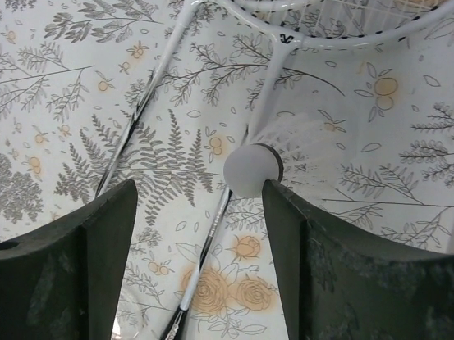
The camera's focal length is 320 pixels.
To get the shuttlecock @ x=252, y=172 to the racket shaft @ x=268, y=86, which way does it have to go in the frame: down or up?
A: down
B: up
B
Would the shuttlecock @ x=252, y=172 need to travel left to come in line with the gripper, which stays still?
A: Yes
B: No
A
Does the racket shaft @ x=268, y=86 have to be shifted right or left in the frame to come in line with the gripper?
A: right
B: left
B
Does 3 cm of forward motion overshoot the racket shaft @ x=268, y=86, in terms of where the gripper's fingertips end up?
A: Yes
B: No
B
